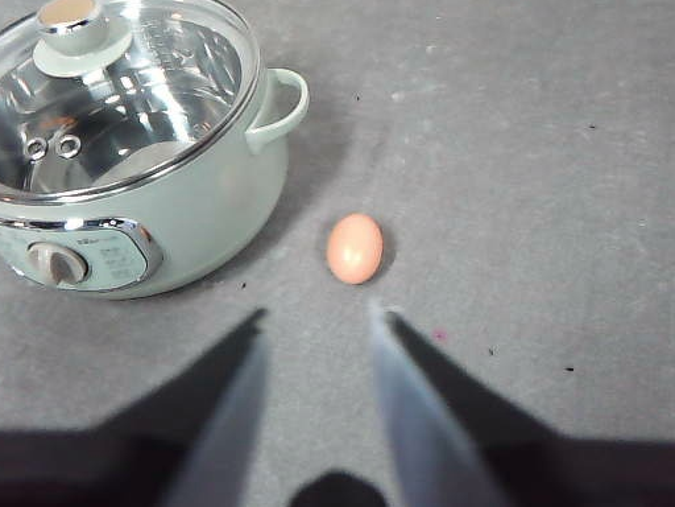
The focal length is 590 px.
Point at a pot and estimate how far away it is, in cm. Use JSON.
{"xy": [111, 134], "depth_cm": 53.2}
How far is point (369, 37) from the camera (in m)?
0.658
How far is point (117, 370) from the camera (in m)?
0.441
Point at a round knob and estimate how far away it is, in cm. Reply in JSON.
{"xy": [58, 263], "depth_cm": 39.6}
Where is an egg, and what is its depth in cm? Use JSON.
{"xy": [353, 247], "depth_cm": 44.6}
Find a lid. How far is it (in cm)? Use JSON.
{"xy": [99, 91], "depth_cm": 50.5}
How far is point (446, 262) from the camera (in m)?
0.470
